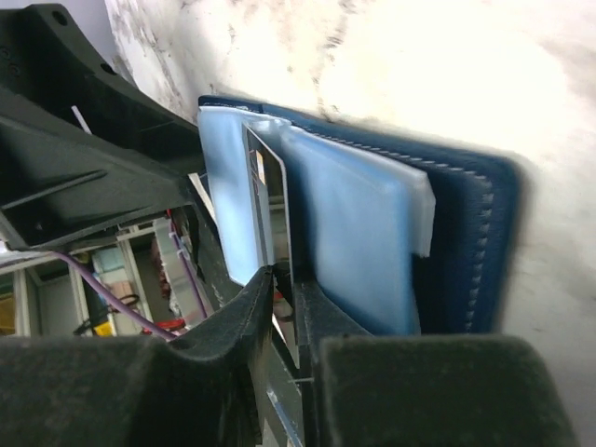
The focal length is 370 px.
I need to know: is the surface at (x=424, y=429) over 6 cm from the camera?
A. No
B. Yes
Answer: A
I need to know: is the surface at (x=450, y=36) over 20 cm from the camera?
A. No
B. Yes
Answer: A
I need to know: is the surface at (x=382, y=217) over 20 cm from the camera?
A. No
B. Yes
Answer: A
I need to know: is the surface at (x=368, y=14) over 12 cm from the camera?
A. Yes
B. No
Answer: B
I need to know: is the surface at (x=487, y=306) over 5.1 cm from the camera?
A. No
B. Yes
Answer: B
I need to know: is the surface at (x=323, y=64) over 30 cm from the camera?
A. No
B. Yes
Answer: A
